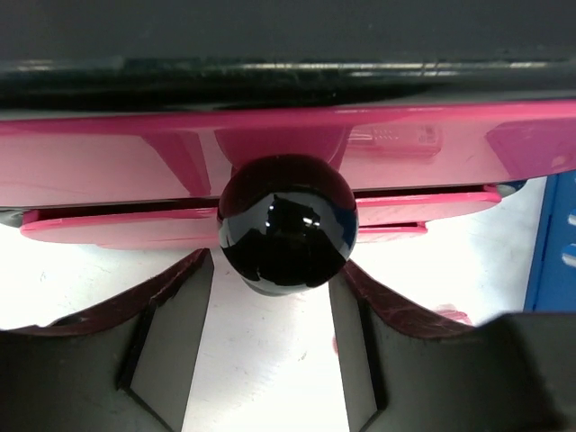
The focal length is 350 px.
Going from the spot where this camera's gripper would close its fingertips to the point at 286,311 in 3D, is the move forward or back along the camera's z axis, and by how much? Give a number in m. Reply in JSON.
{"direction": "forward", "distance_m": 0.073}

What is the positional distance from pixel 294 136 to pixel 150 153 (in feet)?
0.090

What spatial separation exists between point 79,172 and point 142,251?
0.156 metres

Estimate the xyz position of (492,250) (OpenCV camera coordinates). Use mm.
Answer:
(144, 21, 238)

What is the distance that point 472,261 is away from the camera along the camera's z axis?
236mm

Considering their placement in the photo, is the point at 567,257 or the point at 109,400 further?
the point at 567,257

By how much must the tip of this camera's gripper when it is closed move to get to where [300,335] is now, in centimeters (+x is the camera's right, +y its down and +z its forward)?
(1.7, 5.5, 7.1)

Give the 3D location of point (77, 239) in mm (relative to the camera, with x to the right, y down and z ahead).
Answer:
(-82, 8, 141)

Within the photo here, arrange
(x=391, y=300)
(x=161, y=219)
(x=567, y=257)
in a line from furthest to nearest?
1. (x=567, y=257)
2. (x=161, y=219)
3. (x=391, y=300)

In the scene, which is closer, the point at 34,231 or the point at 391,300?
the point at 391,300

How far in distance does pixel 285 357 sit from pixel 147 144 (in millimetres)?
185

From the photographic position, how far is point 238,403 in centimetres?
21.1

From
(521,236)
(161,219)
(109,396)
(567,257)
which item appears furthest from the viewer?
(521,236)

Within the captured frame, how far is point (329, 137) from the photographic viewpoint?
65 millimetres

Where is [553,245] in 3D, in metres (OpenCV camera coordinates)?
(0.178, 0.017, 0.228)

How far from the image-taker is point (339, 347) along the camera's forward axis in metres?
0.123

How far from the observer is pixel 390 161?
82 mm

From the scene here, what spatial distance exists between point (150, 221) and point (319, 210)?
0.067m

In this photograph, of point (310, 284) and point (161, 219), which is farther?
point (161, 219)

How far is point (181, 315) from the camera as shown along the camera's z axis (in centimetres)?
10.7

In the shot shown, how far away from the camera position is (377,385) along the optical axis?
0.247 ft

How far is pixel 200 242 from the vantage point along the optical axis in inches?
7.01

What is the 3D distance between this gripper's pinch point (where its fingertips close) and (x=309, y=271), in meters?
0.076

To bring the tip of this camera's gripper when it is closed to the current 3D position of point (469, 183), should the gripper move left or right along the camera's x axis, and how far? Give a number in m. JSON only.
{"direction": "right", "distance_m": 0.062}

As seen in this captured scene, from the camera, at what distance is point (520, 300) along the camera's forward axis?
0.233m

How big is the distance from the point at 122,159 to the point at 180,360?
66 millimetres

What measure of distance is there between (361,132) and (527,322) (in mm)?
41
